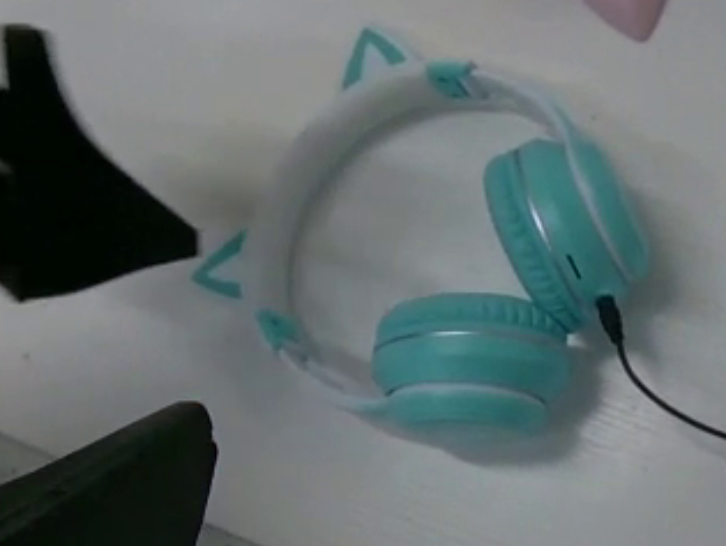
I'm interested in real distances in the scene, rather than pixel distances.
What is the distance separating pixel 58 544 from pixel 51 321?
47.4cm

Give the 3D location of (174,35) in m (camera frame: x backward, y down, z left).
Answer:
(-0.579, -0.144, 0.113)

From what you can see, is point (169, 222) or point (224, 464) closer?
point (169, 222)

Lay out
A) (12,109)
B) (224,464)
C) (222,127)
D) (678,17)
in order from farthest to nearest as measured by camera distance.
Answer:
(222,127) → (224,464) → (678,17) → (12,109)

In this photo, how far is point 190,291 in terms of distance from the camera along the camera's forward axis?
1.709ft

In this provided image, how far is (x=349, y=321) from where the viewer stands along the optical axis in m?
0.47

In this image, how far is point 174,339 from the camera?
1.694 ft

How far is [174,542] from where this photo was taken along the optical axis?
0.14 metres

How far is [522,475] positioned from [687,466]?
7.7 cm

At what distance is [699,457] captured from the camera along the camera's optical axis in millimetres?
382

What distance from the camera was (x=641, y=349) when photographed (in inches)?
15.99

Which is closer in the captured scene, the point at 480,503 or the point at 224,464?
the point at 480,503

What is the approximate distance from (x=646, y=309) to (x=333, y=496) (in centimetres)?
17.9

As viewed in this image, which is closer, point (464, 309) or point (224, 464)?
point (464, 309)

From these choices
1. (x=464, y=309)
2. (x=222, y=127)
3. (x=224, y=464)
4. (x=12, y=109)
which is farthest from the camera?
(x=222, y=127)

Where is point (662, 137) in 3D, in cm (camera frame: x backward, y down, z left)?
(-43.1, -6.7, -14.7)

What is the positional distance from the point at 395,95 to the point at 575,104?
0.312ft

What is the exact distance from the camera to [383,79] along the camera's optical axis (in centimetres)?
48.1

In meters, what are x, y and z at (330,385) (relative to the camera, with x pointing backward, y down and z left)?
(-0.444, 0.055, 0.015)

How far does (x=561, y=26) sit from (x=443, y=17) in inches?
2.67

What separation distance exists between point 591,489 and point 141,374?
0.26m

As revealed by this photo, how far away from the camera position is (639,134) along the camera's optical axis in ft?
1.43

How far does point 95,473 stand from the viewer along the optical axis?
0.11 meters
